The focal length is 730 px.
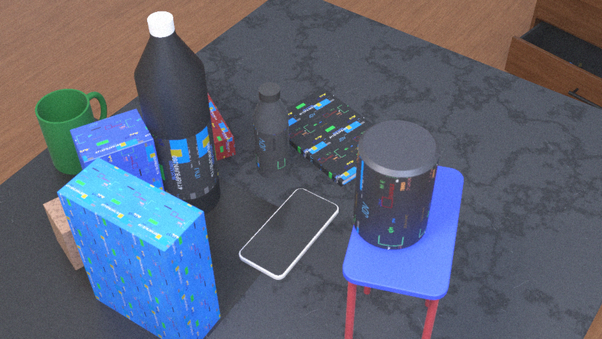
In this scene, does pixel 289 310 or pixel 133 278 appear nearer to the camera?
pixel 133 278

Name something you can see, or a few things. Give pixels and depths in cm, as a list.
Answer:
- can [394,183]: 64.0 cm
- mug [60,132]: 105.2 cm
- box [143,251]: 77.6 cm
- bottle [178,114]: 91.1 cm

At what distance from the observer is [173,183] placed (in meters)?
1.001

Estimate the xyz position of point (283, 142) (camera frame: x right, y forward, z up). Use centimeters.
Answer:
(-2.5, 106.1, 3.9)

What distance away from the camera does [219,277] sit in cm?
97.8

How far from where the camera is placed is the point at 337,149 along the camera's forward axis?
1132mm

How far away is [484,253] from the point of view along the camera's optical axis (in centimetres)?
100.3

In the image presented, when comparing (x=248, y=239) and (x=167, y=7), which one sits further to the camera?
(x=167, y=7)

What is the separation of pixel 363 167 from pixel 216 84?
660 millimetres

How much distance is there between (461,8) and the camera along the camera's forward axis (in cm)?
258.4

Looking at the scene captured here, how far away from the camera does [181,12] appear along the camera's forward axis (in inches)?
101.67

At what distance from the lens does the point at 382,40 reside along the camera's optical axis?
134.9 centimetres

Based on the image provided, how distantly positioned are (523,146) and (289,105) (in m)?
0.383

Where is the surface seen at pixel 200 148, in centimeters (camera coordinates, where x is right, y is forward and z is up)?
(-13.4, 96.8, 2.8)

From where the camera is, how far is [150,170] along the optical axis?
961 millimetres

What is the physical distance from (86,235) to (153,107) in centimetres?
17.9

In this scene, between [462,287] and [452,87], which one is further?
[452,87]

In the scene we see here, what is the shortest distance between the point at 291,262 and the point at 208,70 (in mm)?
454
